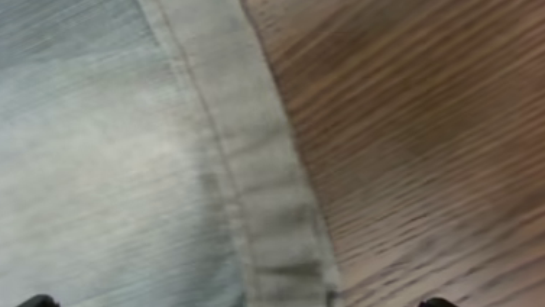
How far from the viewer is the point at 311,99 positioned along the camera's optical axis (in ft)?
0.576

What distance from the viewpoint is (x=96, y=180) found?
7.57 inches

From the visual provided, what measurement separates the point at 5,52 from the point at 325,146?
13.4cm

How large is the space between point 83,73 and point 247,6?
0.231ft

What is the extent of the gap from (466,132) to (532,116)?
0.022 meters

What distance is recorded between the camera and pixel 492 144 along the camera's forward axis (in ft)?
0.570

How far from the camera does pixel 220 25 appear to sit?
17.0cm

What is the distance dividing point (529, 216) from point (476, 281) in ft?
0.105

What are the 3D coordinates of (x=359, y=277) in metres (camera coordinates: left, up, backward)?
(-0.035, -0.050, -0.193)

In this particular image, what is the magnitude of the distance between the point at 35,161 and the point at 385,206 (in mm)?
145

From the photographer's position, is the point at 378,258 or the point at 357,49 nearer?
the point at 357,49

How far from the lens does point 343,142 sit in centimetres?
17.9

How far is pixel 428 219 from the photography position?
183mm

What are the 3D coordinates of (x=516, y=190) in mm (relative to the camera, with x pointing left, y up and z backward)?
(-89, -13, -177)

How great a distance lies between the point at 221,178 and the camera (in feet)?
0.606

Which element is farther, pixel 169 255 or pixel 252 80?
pixel 169 255

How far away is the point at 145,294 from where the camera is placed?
204mm

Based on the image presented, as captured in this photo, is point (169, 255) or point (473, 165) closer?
point (473, 165)

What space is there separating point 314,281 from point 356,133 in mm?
57

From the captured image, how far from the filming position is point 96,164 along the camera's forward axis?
19.0cm

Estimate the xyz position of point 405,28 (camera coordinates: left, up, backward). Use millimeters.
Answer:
(-46, 43, -166)
